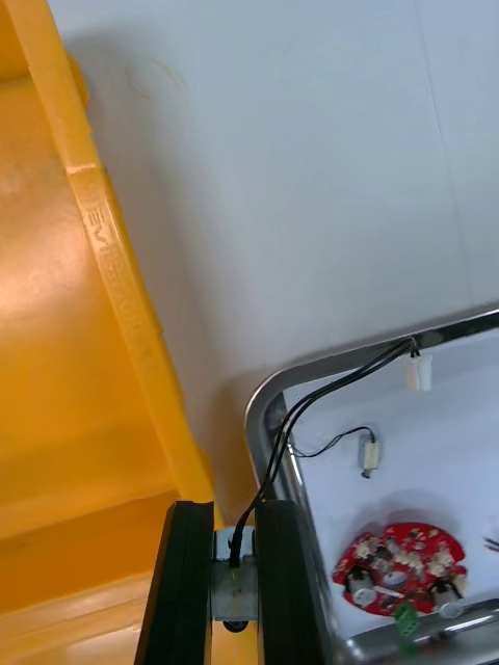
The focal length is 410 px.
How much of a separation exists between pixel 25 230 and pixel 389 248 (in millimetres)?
224

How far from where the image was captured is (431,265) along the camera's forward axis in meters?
0.262

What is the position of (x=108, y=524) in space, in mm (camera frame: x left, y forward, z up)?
(85, 262, -131)

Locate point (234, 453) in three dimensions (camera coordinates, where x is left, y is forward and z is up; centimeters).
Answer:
(0.3, 27.7, -8.9)

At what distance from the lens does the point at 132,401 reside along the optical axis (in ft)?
0.872

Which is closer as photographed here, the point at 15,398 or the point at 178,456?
the point at 178,456

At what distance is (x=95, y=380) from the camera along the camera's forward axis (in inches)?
10.30

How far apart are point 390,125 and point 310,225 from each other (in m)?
0.077

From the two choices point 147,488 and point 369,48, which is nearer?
point 369,48

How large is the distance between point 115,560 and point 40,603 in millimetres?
42

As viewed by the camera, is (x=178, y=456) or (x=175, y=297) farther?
(x=175, y=297)

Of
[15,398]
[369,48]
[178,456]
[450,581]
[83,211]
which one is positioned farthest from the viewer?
[450,581]

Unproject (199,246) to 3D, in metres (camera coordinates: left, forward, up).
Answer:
(0.025, 0.252, 0.047)

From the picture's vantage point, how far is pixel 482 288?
0.267 metres

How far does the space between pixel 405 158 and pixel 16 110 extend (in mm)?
232

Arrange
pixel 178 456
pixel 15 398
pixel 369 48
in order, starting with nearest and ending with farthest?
pixel 178 456, pixel 369 48, pixel 15 398

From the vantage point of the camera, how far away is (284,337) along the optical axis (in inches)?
10.42

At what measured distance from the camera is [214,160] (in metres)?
0.243

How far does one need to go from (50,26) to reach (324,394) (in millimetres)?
240

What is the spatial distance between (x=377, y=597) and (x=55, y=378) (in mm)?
278

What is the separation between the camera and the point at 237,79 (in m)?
0.236

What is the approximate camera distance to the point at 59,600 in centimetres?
21.6

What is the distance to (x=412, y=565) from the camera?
28.2cm
